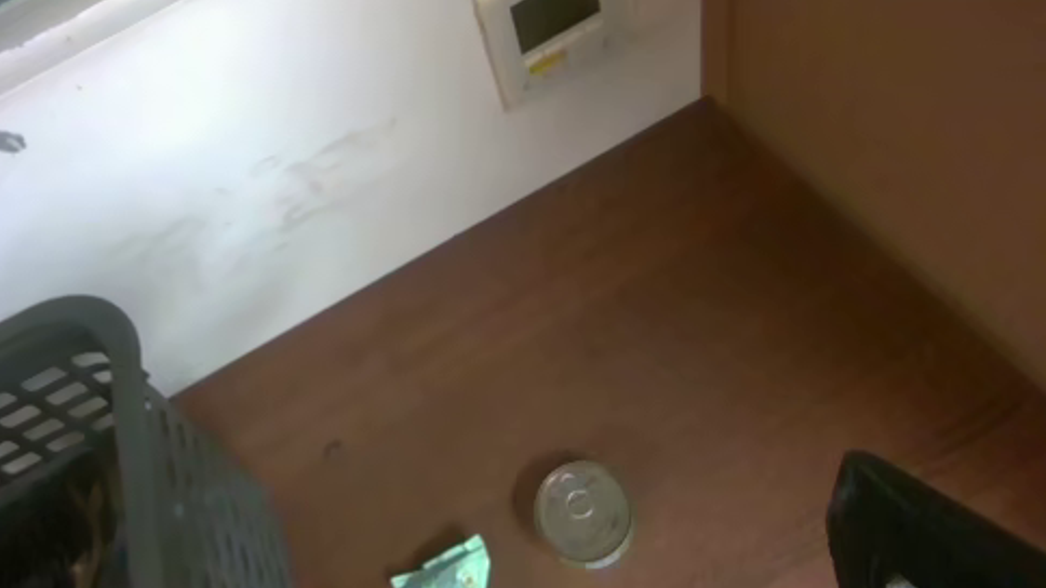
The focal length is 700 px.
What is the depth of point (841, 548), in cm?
9.2
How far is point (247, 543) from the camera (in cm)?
49.3
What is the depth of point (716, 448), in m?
0.568
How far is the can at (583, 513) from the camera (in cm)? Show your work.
True size ≈ 7.7 cm
Edges: (547, 477), (623, 553)
Apparent size = √((623 - 547)² + (553 - 477)²) = 107 px
Depth = focal length × true size / apparent size = 700 × 7.7 / 107 = 50.4 cm
